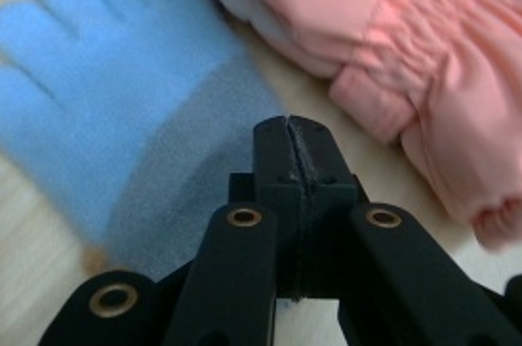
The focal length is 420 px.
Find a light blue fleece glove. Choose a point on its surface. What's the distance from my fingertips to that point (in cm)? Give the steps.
Where the fingertips would meet: at (286, 153), depth ≈ 11.4 cm
Light blue fleece glove: at (124, 101), depth ≈ 13.0 cm
Forward = object depth - fingertip depth = 13.0 - 11.4 = 1.6 cm
Right of the fingertips ≈ -5.0 cm
Down from the fingertips ≈ -1.5 cm
Total distance = sqrt(forward^2 + right^2 + down^2) = sqrt(1.6^2 + (-5.0)^2 + (-1.5)^2) = 5.5 cm
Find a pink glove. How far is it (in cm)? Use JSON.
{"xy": [479, 44], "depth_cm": 9.6}
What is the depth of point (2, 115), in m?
0.124
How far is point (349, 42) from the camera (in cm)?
10.3
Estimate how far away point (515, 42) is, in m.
0.094
